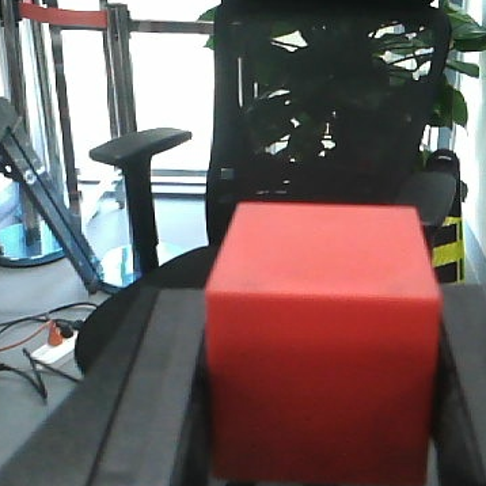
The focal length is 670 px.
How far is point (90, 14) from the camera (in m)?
1.863
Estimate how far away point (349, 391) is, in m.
0.087
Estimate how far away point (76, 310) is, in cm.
190.9
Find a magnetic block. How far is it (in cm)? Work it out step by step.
Position in the image: (323, 293)
Endpoints: (206, 340), (436, 347)
Size in pixels = √((436 − 206)² + (347 − 340)²) = 230 px
Physical size ≈ 2.9 cm
Depth = focal length × physical size ÷ size in pixels = 670 × 2.9 ÷ 230 = 8.4 cm
